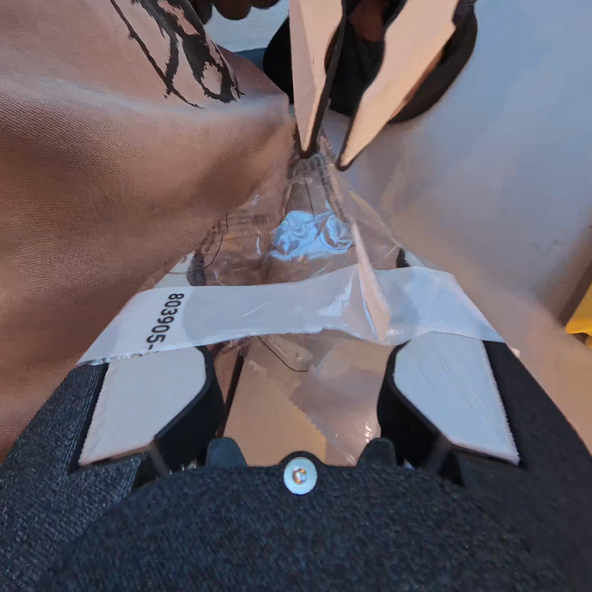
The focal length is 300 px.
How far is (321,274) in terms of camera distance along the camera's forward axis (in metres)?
0.104

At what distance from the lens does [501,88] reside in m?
0.219

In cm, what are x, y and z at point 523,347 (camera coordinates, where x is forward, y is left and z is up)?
(18.1, -13.9, -3.0)

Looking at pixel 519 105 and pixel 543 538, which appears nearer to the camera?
pixel 543 538

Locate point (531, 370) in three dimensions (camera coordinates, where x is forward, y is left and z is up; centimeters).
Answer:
(17.8, -14.0, -4.3)

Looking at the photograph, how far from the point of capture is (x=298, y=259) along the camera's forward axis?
12.1 centimetres

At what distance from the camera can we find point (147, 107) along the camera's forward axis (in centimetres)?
15.9

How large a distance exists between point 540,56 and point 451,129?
0.085 m

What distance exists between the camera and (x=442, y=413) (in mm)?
66

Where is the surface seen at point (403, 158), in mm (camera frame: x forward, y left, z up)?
(231, -86, 110)

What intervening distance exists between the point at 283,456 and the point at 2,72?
0.793 feet

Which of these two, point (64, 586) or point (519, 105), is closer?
point (64, 586)

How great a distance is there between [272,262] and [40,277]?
0.107m

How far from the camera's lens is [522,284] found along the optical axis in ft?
0.618

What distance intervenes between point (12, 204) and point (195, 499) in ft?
0.472

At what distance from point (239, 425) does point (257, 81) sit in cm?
28.3

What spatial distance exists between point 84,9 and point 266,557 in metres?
0.217

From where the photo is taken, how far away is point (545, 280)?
0.185m

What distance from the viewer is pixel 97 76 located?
14.3 cm

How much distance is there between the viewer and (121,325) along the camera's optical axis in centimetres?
9.0
